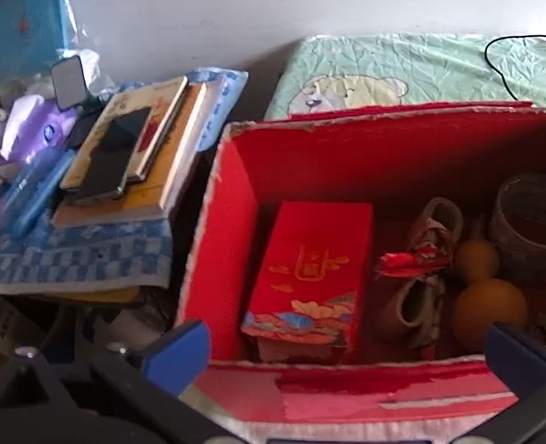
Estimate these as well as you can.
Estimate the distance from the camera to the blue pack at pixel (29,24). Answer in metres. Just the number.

0.673

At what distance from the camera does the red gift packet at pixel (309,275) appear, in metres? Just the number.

0.329

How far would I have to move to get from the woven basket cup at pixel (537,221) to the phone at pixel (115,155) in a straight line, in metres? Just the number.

0.506

